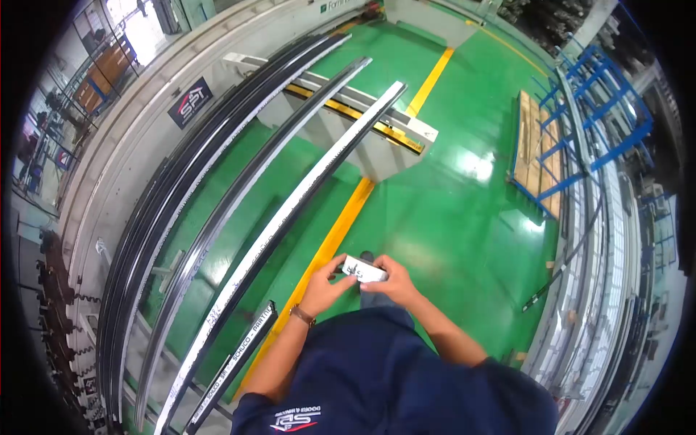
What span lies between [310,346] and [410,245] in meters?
1.197

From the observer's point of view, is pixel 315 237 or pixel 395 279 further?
pixel 315 237

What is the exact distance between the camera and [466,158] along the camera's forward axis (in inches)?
77.98

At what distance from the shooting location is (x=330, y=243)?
5.068ft

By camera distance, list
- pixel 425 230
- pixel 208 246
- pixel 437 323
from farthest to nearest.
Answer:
pixel 425 230 → pixel 208 246 → pixel 437 323

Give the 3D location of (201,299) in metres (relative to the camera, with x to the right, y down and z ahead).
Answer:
(-1.257, 0.661, 1.439)

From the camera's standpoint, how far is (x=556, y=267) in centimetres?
164.5

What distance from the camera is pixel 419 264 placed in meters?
1.449

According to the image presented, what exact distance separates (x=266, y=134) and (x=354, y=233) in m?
1.102

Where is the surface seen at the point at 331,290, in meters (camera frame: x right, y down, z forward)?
(-0.047, 0.152, 0.461)

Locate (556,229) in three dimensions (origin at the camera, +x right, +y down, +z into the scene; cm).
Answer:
(227.4, 10.8, 172.1)

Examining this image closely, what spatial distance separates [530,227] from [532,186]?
0.445 meters

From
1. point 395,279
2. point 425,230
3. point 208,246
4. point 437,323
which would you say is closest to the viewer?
point 437,323

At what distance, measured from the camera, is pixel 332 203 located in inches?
63.73

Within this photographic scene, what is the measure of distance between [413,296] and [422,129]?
2.754 ft

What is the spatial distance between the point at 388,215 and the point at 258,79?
4.143 feet

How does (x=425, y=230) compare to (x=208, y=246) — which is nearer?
(x=208, y=246)

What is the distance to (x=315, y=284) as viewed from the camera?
1.535 ft

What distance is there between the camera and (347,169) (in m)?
1.673

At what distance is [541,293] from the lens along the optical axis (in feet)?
5.339

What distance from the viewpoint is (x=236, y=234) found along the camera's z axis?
5.619 feet

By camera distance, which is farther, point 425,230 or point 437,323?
point 425,230

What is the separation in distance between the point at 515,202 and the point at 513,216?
18.4cm
